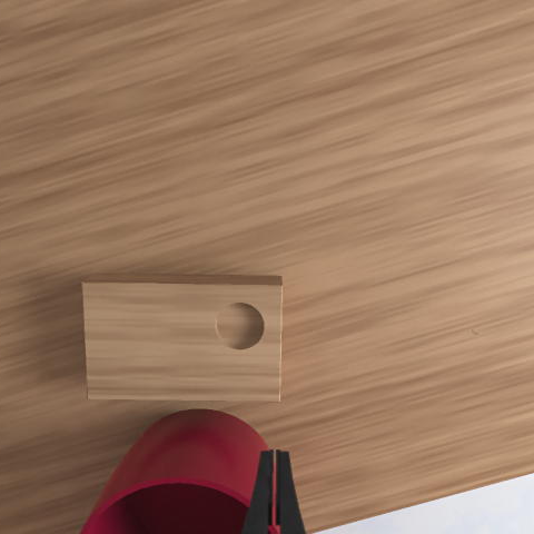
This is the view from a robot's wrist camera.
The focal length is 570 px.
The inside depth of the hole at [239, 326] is 6 mm.
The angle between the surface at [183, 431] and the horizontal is 86 degrees.
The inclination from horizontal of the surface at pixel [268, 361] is 0 degrees.
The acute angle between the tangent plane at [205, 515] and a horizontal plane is 0 degrees.
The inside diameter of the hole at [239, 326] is 22 mm.
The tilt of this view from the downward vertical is 11 degrees.
